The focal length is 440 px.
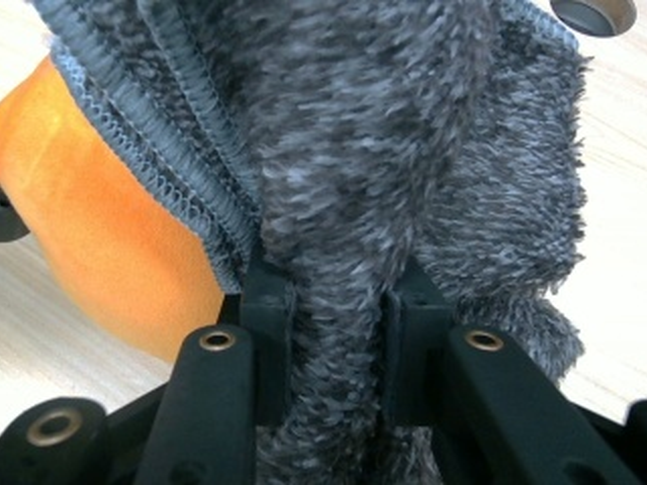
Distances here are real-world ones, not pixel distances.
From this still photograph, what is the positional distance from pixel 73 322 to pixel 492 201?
0.562 ft

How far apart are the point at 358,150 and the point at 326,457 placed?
0.058 metres

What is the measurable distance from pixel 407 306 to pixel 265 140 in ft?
0.120

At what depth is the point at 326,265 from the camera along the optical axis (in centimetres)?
7.9

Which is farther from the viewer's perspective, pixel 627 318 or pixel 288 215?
pixel 627 318

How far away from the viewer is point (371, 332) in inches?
3.25

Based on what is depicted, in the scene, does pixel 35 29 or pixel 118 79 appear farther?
pixel 35 29

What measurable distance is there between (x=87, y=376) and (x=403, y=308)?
0.155 m

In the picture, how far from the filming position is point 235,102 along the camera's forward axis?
76 mm

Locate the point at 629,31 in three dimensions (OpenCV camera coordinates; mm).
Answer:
(180, -125, 273)

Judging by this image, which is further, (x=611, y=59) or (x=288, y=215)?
(x=611, y=59)

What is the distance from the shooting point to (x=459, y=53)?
0.248ft

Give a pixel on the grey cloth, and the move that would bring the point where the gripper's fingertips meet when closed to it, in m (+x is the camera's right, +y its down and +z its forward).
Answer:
[387, 130], offset (0.011, -0.025, -0.040)

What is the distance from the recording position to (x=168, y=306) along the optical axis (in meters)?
0.107

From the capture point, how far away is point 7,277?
18.5cm

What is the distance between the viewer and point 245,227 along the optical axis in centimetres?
9.0

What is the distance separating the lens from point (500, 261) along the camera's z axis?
0.341 feet

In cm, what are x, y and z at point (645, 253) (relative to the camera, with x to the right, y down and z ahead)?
(15.2, 0.5, 21.9)
